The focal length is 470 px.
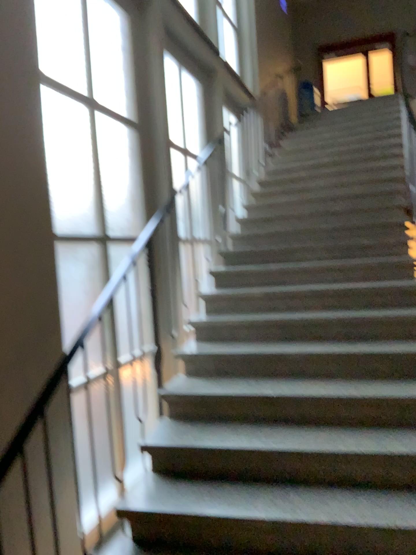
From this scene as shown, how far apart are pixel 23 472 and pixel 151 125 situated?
2704 millimetres

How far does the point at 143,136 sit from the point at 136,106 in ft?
0.80

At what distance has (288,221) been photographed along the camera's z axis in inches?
172

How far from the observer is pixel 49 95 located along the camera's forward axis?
8.84 feet

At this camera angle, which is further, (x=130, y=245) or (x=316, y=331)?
(x=130, y=245)

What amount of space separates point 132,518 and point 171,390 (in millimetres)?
737

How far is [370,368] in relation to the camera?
8.43 ft

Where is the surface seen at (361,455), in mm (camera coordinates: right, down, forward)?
(702, 834, 2113)

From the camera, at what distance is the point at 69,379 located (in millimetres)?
2074

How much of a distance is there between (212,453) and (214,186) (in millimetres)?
2959

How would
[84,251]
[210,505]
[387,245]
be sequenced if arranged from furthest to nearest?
[387,245], [84,251], [210,505]

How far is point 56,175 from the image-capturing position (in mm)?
2709

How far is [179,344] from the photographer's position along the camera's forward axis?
367 cm

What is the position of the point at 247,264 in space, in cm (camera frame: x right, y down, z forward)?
(34, -6, 394)

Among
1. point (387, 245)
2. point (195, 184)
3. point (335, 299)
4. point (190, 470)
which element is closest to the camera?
point (190, 470)

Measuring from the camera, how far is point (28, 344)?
79.3 inches

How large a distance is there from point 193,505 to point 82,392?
0.68 meters

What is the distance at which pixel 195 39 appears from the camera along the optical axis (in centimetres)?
438

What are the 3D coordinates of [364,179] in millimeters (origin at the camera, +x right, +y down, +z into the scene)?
(1584, -922, 4699)

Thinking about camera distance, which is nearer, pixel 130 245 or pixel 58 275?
pixel 58 275

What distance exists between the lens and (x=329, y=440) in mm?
2184

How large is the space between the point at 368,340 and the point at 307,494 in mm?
1065

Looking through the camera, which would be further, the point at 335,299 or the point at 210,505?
the point at 335,299
